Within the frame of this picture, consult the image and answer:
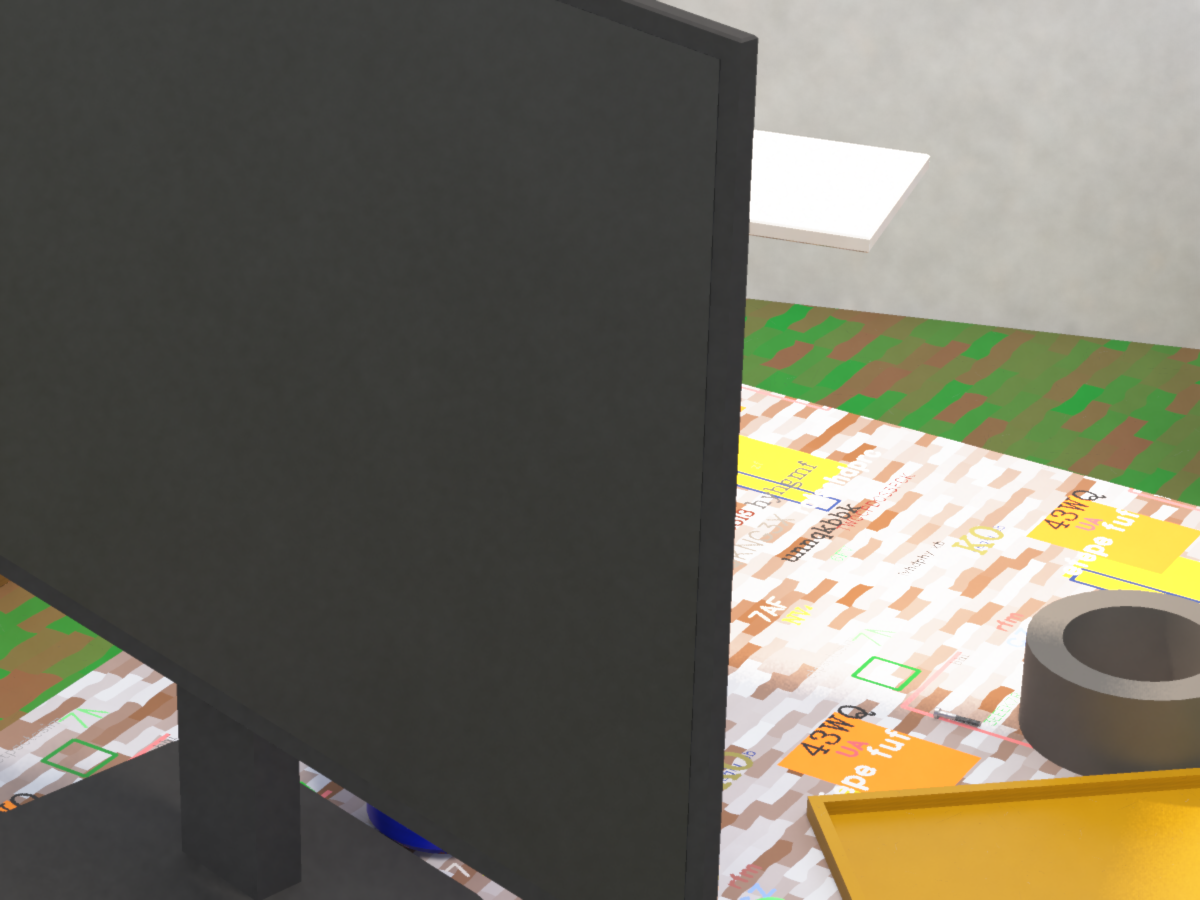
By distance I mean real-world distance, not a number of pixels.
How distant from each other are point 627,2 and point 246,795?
48.5cm

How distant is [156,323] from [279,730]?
179mm

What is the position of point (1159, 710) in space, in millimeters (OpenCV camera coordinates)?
(266, 124, 1592)

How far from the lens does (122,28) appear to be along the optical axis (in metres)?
1.348

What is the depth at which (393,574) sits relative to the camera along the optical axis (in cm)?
131.9

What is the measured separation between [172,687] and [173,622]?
0.752 ft

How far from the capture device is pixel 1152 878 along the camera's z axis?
153.3 cm

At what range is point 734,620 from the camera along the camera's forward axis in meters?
1.750

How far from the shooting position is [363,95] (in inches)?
49.00

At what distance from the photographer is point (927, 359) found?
411.0 centimetres

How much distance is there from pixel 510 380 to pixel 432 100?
10.6 centimetres

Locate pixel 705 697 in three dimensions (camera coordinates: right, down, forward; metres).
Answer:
(0.038, 0.089, 1.200)

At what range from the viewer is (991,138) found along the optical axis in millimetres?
4102

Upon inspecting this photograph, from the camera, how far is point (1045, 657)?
5.331ft

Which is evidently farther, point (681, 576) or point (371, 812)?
point (371, 812)

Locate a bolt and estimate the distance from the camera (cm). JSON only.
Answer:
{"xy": [955, 717], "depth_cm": 165.9}

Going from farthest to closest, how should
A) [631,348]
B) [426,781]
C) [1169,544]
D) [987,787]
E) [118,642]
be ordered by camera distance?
[1169,544]
[987,787]
[118,642]
[426,781]
[631,348]

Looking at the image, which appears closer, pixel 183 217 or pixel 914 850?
pixel 183 217
